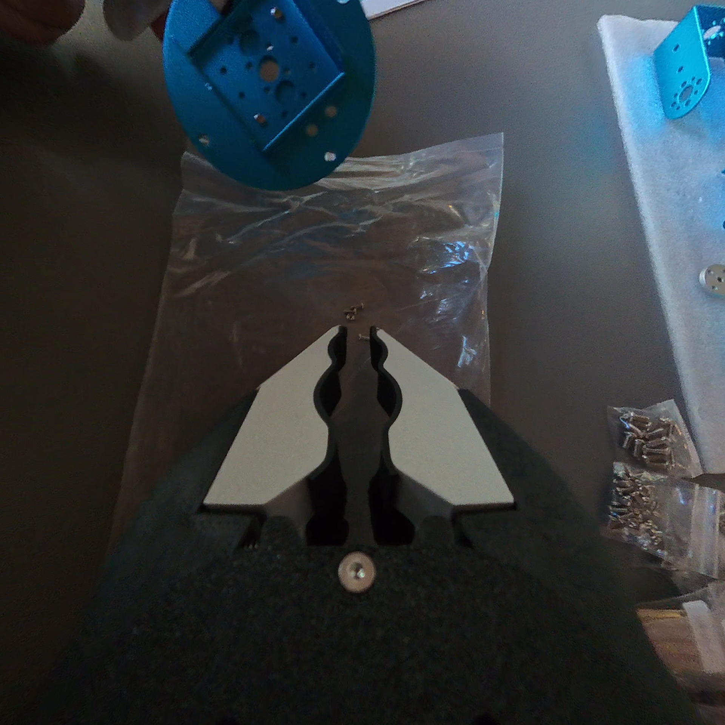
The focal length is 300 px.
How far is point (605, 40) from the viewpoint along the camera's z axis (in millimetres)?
214

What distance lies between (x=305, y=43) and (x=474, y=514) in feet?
0.53

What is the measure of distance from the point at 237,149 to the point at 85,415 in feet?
0.46

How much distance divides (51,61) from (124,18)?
0.09 metres

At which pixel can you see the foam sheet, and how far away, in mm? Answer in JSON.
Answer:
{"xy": [667, 219], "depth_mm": 192}

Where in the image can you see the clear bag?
(337, 243)

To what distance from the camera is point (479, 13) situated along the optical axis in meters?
0.21

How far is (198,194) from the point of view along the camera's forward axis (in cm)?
17.0

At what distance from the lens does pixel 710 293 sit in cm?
18.4

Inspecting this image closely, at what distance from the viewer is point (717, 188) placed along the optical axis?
0.20 metres

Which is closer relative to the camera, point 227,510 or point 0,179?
point 227,510

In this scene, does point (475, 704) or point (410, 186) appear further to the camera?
point (410, 186)

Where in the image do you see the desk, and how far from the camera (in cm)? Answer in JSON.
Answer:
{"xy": [98, 235], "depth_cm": 16.1}

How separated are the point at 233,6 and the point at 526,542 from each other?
0.18 metres

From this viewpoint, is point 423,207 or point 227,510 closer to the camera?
point 227,510

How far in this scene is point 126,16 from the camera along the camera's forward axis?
133 mm

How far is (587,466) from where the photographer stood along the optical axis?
0.16m

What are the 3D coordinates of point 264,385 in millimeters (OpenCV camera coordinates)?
(-32, 7, 98)

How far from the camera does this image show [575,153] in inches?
7.83

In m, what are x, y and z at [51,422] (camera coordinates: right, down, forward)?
(-0.147, 0.028, 0.144)
